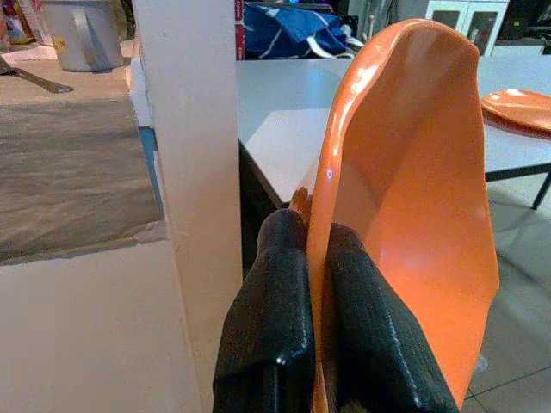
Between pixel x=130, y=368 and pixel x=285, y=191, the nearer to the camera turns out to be pixel x=285, y=191.
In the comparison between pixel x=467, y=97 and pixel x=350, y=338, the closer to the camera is pixel x=350, y=338.
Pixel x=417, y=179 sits 0.195 m from the camera.
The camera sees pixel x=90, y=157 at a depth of 0.369 m.
